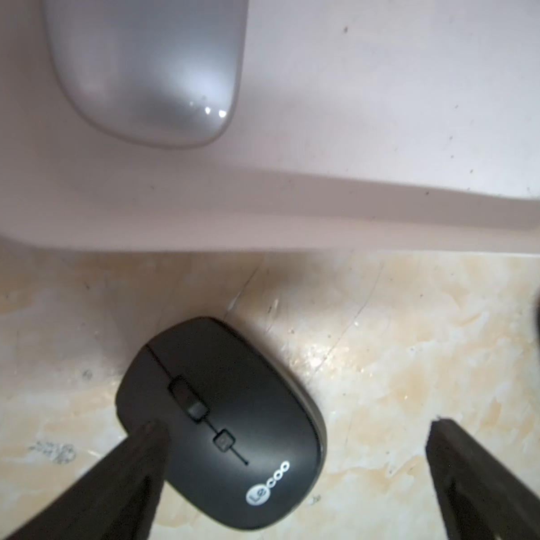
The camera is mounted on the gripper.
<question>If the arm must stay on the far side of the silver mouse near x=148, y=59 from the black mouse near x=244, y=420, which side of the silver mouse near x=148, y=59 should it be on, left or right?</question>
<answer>left</answer>
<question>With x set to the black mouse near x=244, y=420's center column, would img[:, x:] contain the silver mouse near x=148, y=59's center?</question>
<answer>no</answer>
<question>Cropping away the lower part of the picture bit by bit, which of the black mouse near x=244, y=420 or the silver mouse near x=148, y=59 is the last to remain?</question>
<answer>the silver mouse</answer>
